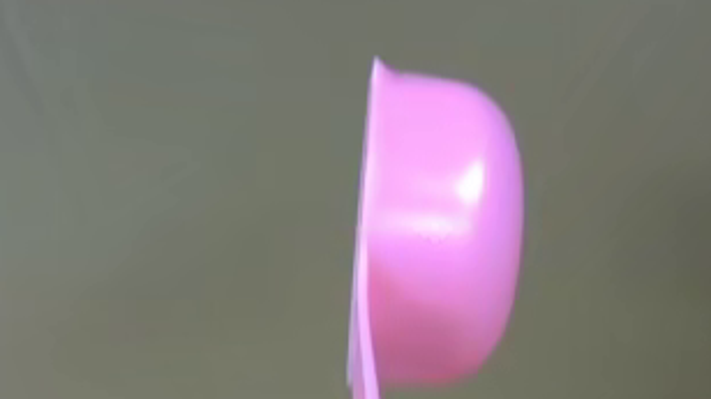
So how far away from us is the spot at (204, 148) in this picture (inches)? 16.5 in.
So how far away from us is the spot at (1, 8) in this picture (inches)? 14.7 in.
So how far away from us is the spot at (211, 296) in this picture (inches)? 19.3 in.
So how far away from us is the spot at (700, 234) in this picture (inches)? 17.5 in.
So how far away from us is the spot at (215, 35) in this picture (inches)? 14.8 in.
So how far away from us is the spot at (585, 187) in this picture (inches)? 16.8 in.
